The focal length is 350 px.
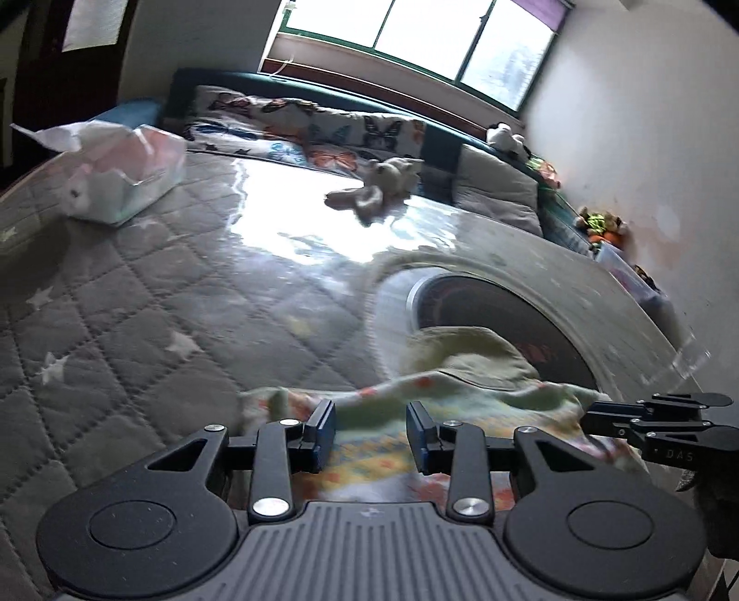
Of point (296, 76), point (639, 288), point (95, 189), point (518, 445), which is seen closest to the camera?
point (518, 445)

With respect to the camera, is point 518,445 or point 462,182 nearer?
point 518,445

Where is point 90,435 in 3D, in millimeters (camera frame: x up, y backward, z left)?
(-53, -118, 136)

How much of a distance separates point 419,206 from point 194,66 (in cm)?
160.2

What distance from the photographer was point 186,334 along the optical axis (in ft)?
0.613

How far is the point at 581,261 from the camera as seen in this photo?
0.676 metres

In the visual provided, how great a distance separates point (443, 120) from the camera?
190.6 centimetres

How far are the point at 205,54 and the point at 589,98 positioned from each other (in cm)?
250.9

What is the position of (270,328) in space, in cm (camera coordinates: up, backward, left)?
(-0.2, -21.6, 6.5)

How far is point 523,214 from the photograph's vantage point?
1.786 m

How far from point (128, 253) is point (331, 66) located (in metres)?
2.253

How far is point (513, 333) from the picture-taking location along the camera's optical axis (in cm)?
32.3

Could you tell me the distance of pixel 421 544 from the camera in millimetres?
47

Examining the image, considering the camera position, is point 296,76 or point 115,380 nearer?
point 115,380

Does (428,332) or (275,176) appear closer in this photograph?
(428,332)

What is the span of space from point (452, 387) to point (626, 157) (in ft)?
7.662

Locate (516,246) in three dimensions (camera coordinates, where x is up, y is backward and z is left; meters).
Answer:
(0.133, -0.537, -0.246)

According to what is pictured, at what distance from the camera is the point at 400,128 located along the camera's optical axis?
1513 millimetres

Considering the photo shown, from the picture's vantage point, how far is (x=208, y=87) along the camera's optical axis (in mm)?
1162

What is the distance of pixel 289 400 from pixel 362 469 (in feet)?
0.155

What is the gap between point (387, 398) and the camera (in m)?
0.179

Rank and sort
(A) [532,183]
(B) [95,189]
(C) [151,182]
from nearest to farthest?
(B) [95,189] < (C) [151,182] < (A) [532,183]

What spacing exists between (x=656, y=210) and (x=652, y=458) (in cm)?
204.4
